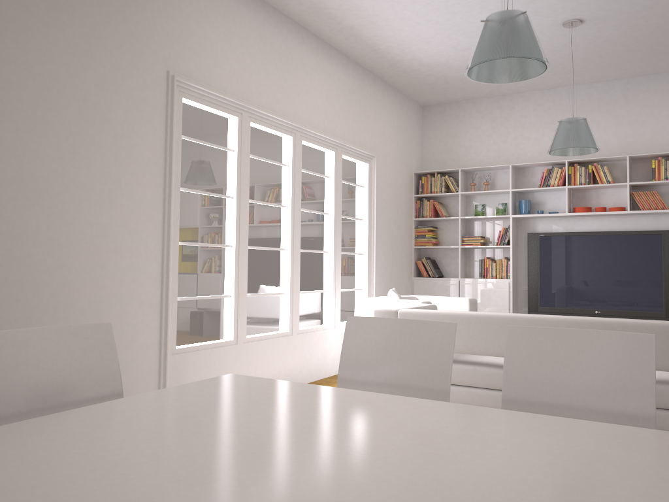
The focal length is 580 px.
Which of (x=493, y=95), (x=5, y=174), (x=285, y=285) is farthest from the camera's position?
(x=493, y=95)

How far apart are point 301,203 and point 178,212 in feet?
5.57

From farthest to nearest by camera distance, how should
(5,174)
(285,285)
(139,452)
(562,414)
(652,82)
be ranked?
(652,82) → (285,285) → (5,174) → (562,414) → (139,452)

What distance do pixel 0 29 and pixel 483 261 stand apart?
5.98 meters

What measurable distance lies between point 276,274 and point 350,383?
121 inches

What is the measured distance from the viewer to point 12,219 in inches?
124

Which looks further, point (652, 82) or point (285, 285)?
point (652, 82)

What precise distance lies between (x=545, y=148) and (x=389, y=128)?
81.7 inches

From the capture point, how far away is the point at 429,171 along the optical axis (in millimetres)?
7950

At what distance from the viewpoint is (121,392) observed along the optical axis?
199 cm

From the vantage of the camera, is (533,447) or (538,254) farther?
(538,254)

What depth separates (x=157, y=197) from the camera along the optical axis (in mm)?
4050

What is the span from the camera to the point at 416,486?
108cm

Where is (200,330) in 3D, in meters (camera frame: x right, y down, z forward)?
(-1.04, 0.71, 4.47)

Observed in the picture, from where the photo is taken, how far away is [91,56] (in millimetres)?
3609

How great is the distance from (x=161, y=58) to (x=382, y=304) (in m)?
2.91

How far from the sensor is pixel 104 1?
3.70 m

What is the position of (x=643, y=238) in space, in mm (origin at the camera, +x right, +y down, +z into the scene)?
(3620, -7, 6778)

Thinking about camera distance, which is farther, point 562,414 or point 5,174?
point 5,174

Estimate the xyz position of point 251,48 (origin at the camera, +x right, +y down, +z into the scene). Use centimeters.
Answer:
(-71, -164, 499)

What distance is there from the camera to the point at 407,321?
2.33m

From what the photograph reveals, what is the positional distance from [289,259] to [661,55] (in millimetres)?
4664

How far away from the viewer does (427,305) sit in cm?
447
